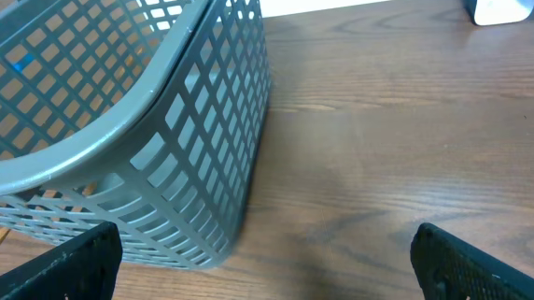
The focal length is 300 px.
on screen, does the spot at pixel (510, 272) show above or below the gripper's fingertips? Below.
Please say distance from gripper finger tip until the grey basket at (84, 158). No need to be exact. 9 centimeters.
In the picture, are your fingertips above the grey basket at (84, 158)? No.
